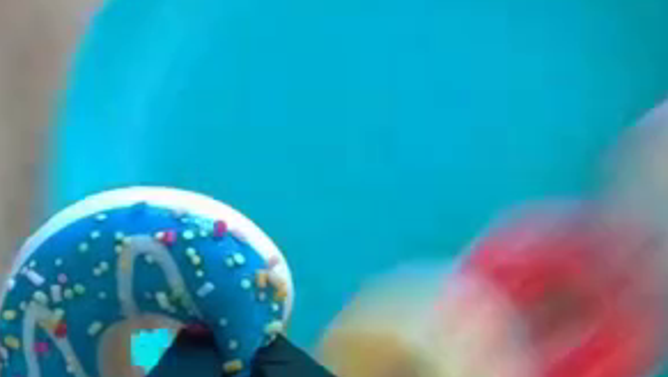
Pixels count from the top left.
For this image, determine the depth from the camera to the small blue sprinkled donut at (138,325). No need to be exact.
Depth: 9cm.

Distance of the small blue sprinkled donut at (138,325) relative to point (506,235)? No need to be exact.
I get 12cm.

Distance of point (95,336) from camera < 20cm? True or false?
true

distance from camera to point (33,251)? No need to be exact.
Somewhere near 9cm.

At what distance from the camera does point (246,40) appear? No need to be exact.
Roughly 23cm from the viewpoint.

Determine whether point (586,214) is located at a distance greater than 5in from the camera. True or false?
true

